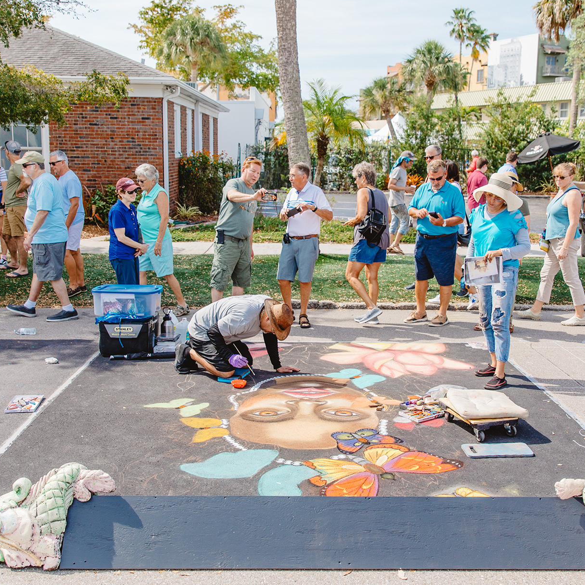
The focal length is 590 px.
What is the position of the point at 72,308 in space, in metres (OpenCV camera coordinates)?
(-2.77, 0.20, 7.50)

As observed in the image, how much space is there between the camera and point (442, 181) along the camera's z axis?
680cm

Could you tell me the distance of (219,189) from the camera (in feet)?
58.9

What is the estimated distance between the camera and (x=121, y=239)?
687cm

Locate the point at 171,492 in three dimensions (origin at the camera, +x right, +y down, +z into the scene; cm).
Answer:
(-72, 119, 356)

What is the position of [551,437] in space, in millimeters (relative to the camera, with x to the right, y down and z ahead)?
(1914, 1071, 4375)

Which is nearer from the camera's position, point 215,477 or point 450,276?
point 215,477

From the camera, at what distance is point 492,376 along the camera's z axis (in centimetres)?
563

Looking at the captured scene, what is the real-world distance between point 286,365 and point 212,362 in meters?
0.80

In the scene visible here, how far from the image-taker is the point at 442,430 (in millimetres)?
4467

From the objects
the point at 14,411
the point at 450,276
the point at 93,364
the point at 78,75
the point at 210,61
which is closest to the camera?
the point at 14,411

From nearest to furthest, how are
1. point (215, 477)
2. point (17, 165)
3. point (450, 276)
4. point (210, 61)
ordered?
point (215, 477) → point (450, 276) → point (17, 165) → point (210, 61)

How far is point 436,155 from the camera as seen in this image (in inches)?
290

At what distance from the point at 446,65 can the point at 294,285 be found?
119ft

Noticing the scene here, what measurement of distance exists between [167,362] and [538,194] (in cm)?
2636

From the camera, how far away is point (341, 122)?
17074 mm

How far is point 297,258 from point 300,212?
1.93ft

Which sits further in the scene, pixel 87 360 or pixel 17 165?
pixel 17 165

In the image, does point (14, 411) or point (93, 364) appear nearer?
point (14, 411)

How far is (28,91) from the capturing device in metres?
9.37

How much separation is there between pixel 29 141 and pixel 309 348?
12129mm

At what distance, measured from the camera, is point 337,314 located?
26.2 ft

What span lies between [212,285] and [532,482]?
13.7 feet
